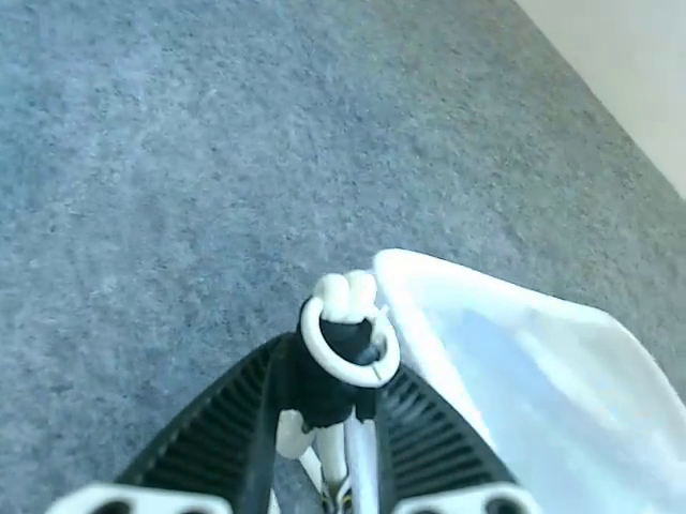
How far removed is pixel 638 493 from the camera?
0.744ft

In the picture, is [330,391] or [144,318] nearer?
[330,391]

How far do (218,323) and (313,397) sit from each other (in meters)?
0.09

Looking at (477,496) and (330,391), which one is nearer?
(477,496)

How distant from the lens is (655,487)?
0.762 feet

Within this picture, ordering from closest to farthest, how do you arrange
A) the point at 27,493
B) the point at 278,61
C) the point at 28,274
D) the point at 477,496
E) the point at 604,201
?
1. the point at 477,496
2. the point at 27,493
3. the point at 28,274
4. the point at 278,61
5. the point at 604,201

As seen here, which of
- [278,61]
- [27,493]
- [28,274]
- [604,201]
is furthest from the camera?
[604,201]

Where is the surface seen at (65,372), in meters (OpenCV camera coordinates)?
(-0.097, 0.038, 0.162)

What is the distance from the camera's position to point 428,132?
321 mm

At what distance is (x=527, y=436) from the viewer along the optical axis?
21.0 cm

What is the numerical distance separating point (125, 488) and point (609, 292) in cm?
31.1

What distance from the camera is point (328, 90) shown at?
302 mm

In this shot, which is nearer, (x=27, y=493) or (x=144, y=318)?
(x=27, y=493)

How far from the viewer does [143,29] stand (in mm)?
265

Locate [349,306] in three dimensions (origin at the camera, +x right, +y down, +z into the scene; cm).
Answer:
(-0.1, 1.2, 11.5)

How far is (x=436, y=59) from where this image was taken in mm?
382

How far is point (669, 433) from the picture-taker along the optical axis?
9.82 inches

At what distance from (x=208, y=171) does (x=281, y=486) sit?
0.14m

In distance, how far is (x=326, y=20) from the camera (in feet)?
1.13

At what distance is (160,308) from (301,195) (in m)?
0.09

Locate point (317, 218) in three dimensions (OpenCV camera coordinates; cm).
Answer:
(-1.9, -1.9, 24.3)

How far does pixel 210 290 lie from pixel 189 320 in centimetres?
1.6
